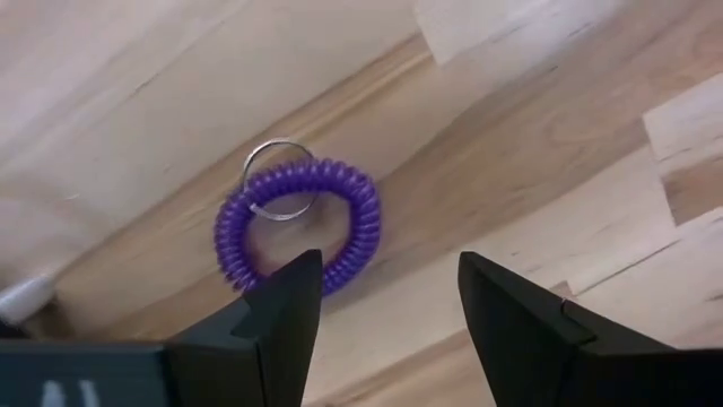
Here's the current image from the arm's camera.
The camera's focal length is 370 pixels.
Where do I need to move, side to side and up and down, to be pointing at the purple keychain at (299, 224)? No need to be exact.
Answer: I'd say 0.03 m left and 0.01 m up.
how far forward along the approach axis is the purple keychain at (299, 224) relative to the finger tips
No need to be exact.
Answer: The purple keychain at (299, 224): 0.02 m.
